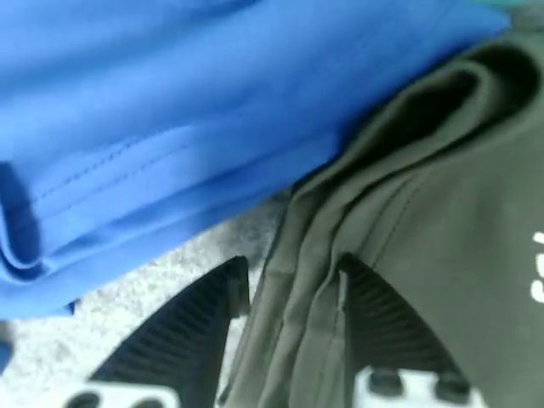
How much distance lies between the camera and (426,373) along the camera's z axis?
8.0 cm

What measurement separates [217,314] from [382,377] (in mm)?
45

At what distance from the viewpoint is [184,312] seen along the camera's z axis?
0.101 meters

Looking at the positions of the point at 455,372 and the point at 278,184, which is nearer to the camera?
the point at 455,372

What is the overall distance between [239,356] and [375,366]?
6.3cm

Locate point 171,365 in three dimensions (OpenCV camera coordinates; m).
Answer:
(-0.022, 0.036, 0.086)

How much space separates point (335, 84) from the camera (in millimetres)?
97

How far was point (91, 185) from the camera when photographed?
0.104m

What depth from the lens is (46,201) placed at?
105 mm

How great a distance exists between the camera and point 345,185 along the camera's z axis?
111mm

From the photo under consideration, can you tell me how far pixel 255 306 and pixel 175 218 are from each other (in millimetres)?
39

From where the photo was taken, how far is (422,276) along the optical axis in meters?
0.127

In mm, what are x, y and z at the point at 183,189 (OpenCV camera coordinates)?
(-25, -4, 107)

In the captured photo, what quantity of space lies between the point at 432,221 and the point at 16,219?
0.122m

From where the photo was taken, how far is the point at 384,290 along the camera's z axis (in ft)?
0.353

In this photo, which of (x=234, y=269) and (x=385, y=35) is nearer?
(x=385, y=35)

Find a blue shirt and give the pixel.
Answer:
(170, 110)

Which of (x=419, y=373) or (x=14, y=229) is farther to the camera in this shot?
(x=14, y=229)
